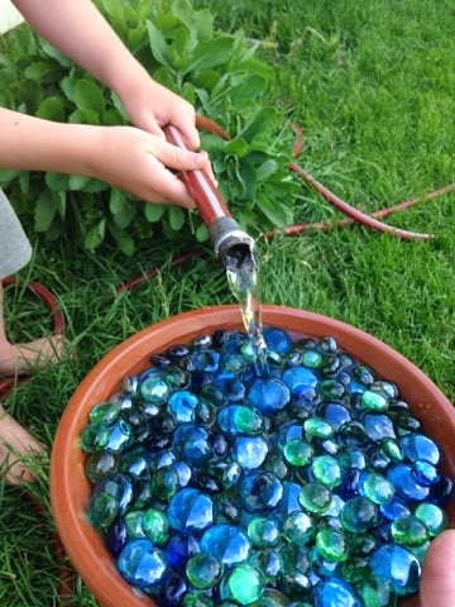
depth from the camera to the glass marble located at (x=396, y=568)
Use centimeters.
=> 63.9 cm
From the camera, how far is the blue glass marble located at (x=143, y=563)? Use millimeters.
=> 638 mm
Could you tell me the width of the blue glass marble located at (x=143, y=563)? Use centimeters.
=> 2.8 cm
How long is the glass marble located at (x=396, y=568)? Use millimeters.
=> 31 mm
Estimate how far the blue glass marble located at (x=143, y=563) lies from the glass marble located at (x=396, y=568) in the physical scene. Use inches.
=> 5.6 in
